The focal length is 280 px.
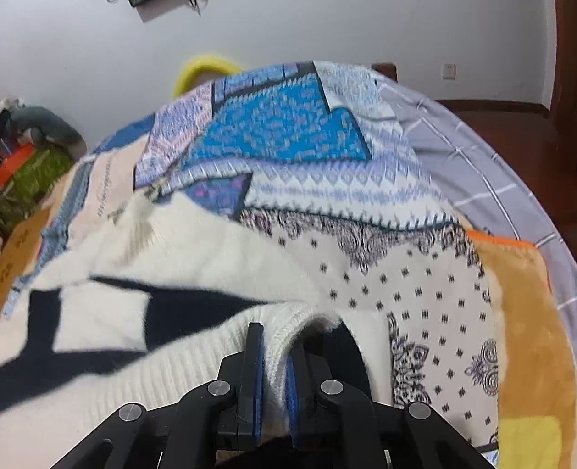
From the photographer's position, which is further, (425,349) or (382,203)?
(382,203)

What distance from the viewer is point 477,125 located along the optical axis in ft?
4.093

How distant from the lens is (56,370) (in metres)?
0.138

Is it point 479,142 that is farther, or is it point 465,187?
point 479,142

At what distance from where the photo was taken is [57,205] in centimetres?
55.9

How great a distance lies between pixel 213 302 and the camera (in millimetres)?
171

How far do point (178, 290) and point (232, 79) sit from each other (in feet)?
1.814

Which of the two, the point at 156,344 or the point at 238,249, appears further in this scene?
the point at 238,249

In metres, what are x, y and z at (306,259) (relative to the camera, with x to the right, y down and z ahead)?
(0.015, 0.020, 0.228)

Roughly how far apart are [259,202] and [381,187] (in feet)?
0.465

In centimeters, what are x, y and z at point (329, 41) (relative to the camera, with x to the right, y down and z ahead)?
(21.1, -94.5, 113.7)

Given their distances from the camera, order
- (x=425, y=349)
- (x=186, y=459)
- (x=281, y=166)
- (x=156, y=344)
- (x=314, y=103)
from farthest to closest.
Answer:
(x=314, y=103) > (x=281, y=166) > (x=425, y=349) > (x=156, y=344) > (x=186, y=459)

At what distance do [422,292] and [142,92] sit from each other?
1559 mm

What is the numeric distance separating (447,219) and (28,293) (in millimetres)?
508

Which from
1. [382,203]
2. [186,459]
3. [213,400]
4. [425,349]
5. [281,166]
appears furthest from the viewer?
[281,166]

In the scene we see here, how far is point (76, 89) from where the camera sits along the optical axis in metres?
1.101

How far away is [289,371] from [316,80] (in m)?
0.508

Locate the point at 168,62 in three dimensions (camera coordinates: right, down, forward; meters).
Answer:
(-0.568, -0.877, 1.131)

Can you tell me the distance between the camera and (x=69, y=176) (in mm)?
607

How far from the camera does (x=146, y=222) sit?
23.3cm

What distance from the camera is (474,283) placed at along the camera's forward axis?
0.696 feet

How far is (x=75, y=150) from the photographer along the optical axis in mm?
1369

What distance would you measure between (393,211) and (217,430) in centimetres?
27.0
